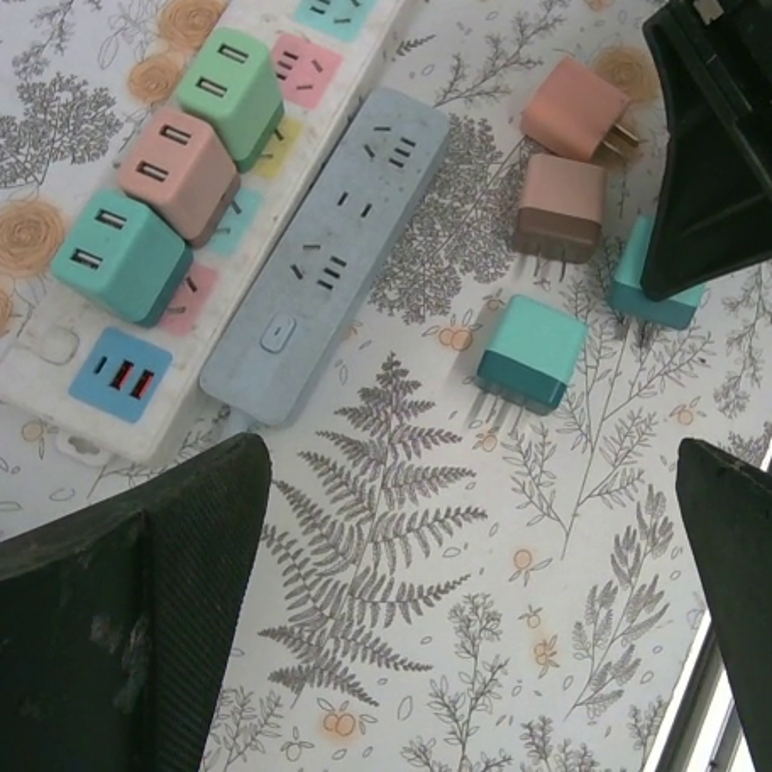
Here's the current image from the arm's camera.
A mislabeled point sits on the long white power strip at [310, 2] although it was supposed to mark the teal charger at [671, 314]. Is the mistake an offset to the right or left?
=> Left.
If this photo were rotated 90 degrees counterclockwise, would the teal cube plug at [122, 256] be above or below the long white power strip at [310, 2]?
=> Below.
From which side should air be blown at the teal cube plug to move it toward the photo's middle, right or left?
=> Left.
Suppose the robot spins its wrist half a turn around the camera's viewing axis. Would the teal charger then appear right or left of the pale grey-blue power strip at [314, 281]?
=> Left.
